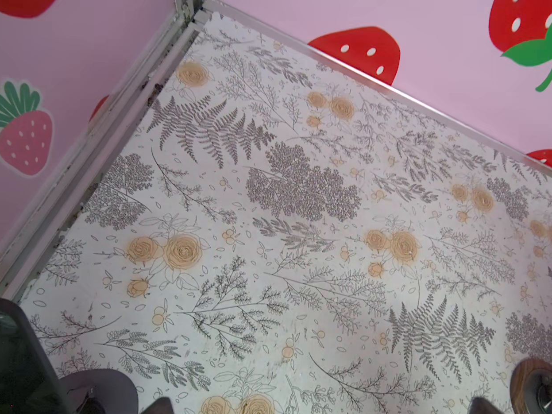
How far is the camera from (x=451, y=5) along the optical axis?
408mm

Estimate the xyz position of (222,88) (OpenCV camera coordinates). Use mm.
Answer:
(-70, -150, 453)

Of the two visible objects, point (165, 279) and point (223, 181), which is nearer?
point (165, 279)

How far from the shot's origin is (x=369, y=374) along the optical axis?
1.030 feet

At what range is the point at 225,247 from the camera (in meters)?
0.360

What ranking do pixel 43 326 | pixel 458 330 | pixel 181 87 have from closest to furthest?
pixel 43 326, pixel 458 330, pixel 181 87

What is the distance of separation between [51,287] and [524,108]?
26.96 inches

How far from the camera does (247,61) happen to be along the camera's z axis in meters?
0.480

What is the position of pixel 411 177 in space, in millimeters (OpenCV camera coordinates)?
(207, -41, 433)

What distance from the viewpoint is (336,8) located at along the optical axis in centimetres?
47.7

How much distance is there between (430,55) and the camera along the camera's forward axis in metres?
0.464

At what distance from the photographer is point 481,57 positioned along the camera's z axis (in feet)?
1.423

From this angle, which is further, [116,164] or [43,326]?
[116,164]

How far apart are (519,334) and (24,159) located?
63.5cm

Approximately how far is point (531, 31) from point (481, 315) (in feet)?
1.215

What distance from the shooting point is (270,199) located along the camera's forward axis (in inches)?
15.44

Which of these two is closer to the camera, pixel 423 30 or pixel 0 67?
pixel 0 67

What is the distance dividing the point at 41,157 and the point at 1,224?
0.258 ft

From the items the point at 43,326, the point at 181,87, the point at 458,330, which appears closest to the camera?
the point at 43,326

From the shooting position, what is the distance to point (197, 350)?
1.024 feet

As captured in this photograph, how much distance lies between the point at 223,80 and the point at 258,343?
338 mm

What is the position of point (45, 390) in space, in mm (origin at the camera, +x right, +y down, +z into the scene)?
(-133, 102, 187)

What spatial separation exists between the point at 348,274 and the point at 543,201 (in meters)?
0.388
